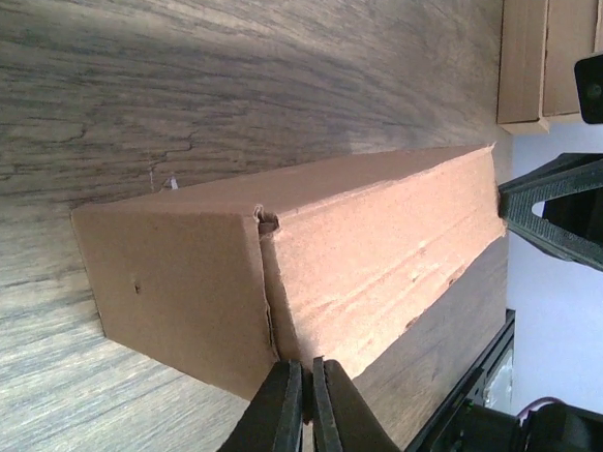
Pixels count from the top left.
<question>Work out how far point x=267, y=37 is from the camera's viewpoint. Use inches. Return JSON.</question>
<answer>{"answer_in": 8}</answer>
<question>Is point x=42, y=354 or point x=372, y=261 the nearer one? Return JSON.</question>
<answer>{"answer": "point x=372, y=261"}</answer>
<question>i need the depth for point x=260, y=208
Use inches. Return JSON.</question>
<answer>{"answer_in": 3}</answer>
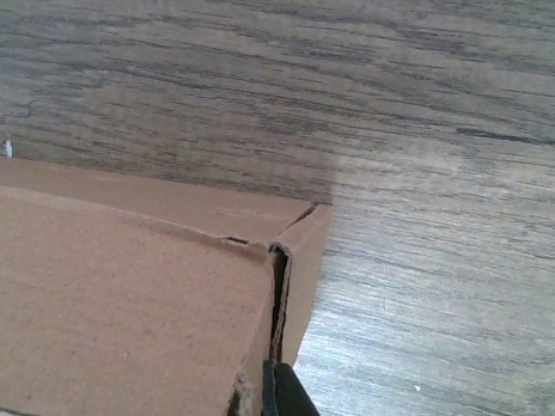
<question>Work out how far point x=467, y=285 is from the camera's viewpoint. Use inches. Return JSON.</question>
<answer>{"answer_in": 7}</answer>
<question>Is point x=7, y=227 or point x=340, y=294 the nearer one? Return JSON.</question>
<answer>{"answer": "point x=7, y=227"}</answer>
<question>i need the depth for point x=41, y=59
Use inches. Return JSON.</question>
<answer>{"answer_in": 8}</answer>
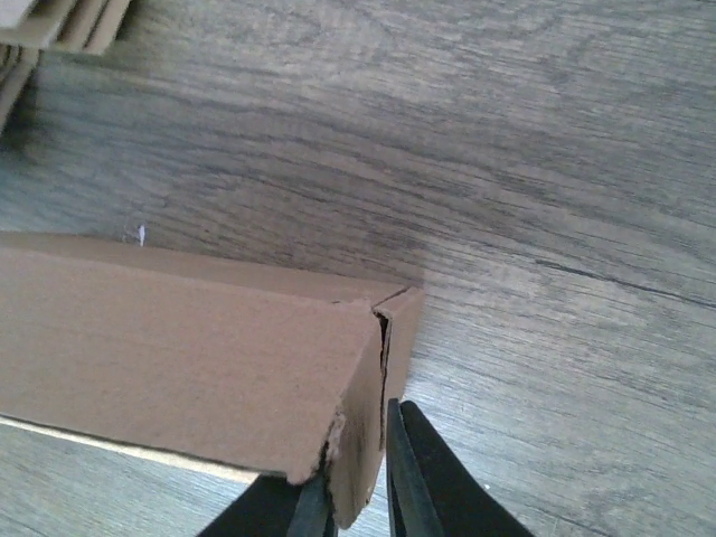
<question>Work out how far point x=668, y=125 is from the camera's viewpoint. Use inches. Return JSON.</question>
<answer>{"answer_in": 7}</answer>
<question>Is point x=364, y=67 or point x=94, y=322 the nearer one? Return JSON.</question>
<answer>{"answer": "point x=94, y=322"}</answer>
<question>i need the depth for point x=278, y=67
Use inches. Return JSON.</question>
<answer>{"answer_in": 8}</answer>
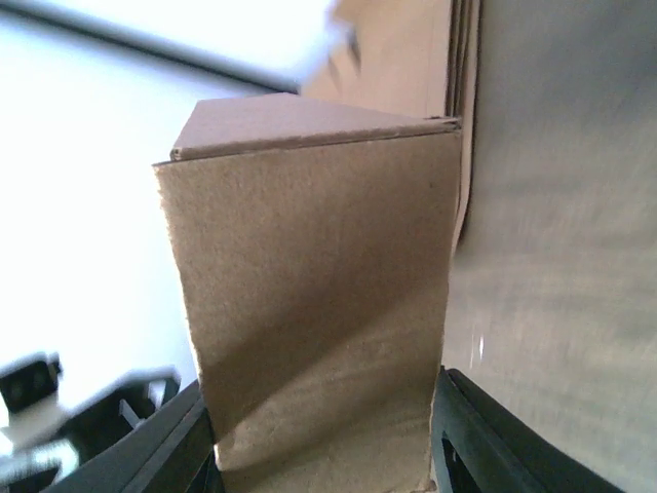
<question>Work out how far point x=147, y=160 is from the camera's viewpoint. Use inches. Return JSON.</question>
<answer>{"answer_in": 30}</answer>
<question>Is point x=320, y=144 or point x=94, y=257 the nearer one? Return JSON.</question>
<answer>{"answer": "point x=320, y=144"}</answer>
<question>i need the depth for point x=422, y=467
Use inches. Return JSON.</question>
<answer>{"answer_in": 4}</answer>
